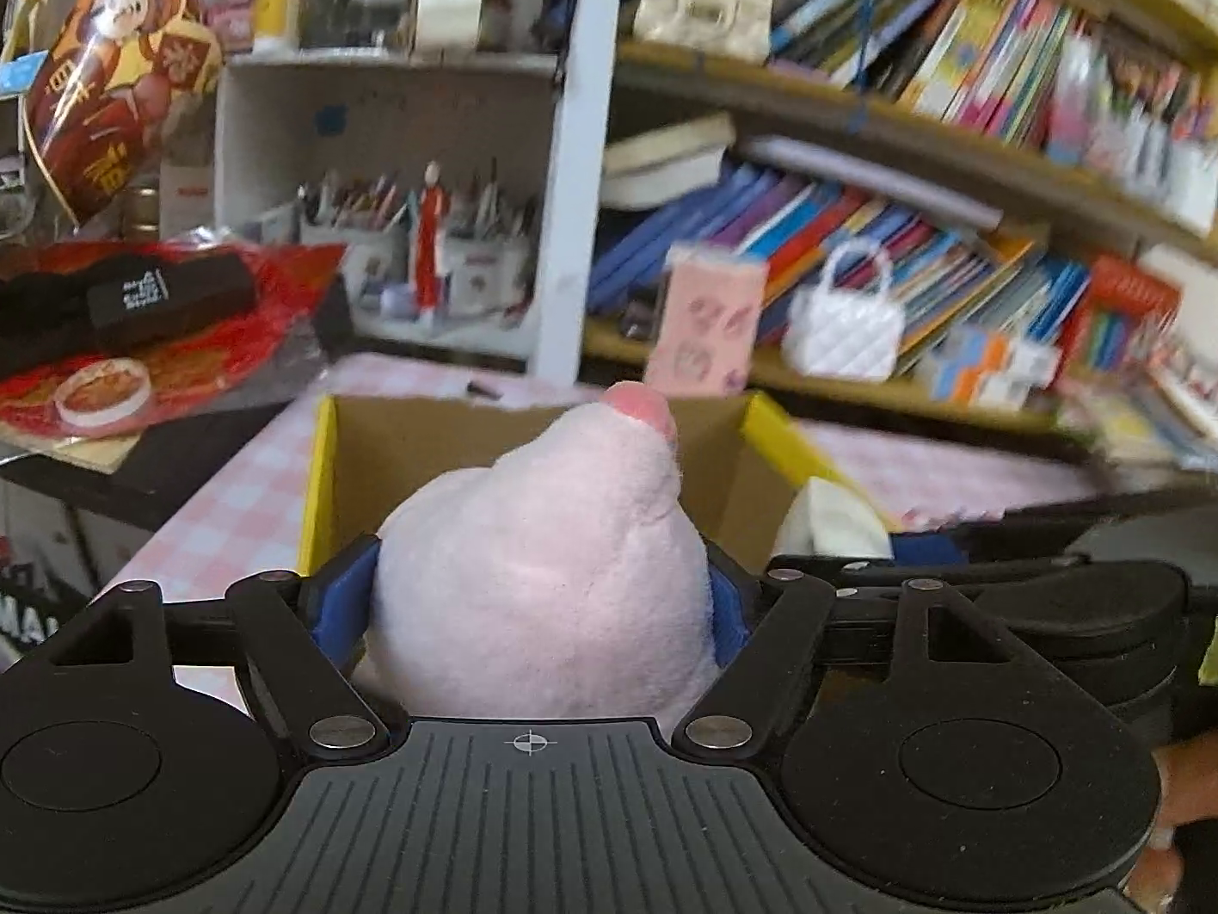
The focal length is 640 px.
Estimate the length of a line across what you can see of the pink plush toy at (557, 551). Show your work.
True size: about 6.2 cm
Edges: (381, 536), (706, 565)
Apparent size = sqrt((706 - 381)^2 + (565 - 536)^2) = 326 px
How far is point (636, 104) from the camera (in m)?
0.606
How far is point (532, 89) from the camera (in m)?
0.782
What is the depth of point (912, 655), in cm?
6.8
